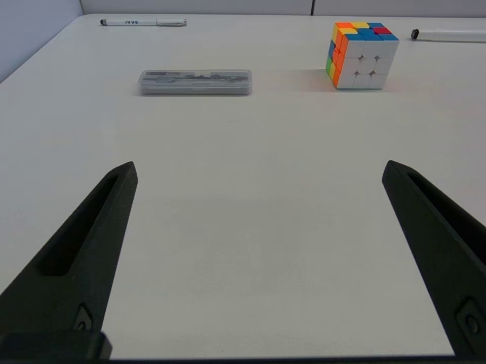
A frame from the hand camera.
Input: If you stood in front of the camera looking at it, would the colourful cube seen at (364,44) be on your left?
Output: yes
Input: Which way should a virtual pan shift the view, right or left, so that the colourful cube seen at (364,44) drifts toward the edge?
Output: left
